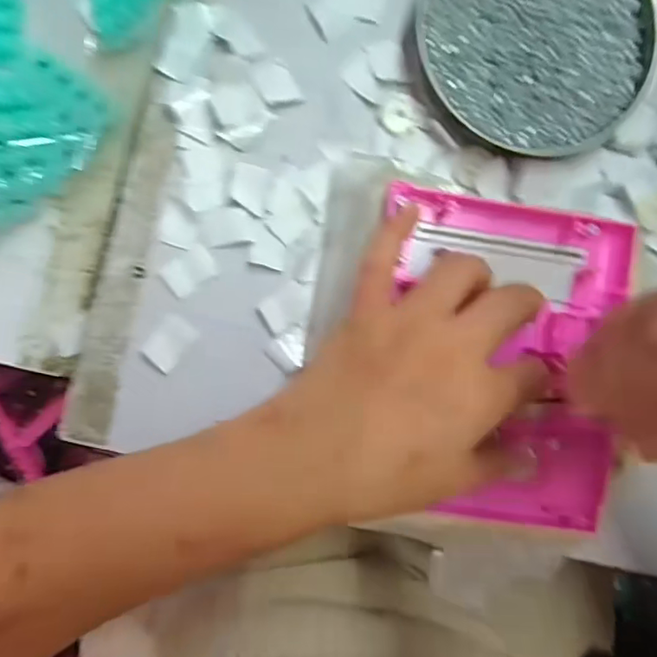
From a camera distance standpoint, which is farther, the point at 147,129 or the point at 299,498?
the point at 147,129

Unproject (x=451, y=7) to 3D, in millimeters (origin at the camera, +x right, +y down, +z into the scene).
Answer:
(70, -183, 314)

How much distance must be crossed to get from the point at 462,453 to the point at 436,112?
197mm

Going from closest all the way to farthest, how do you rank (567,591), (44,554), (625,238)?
(44,554) → (625,238) → (567,591)

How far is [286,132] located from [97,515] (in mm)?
222

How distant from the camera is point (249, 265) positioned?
31.7 centimetres

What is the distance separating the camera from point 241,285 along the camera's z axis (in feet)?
1.038

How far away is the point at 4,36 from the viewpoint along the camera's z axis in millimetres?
293

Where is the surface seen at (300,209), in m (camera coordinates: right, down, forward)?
(-0.016, -0.069, 0.319)

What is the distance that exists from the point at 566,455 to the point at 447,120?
0.646 ft

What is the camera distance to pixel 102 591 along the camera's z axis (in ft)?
0.730

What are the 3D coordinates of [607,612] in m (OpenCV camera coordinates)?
(0.217, 0.221, 0.440)

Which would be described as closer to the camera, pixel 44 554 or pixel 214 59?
pixel 44 554

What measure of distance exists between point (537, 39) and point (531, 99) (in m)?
0.034

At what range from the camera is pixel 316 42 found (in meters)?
0.322

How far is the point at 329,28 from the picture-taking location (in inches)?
12.75

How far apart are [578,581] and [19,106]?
1.541ft

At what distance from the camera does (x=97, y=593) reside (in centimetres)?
22.3

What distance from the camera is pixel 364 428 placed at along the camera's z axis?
0.229 meters

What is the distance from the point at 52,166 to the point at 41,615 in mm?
211

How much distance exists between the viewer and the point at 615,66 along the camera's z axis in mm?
316

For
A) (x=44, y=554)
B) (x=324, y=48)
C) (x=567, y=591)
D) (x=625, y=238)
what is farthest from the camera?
(x=567, y=591)

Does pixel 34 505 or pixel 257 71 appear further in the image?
pixel 257 71
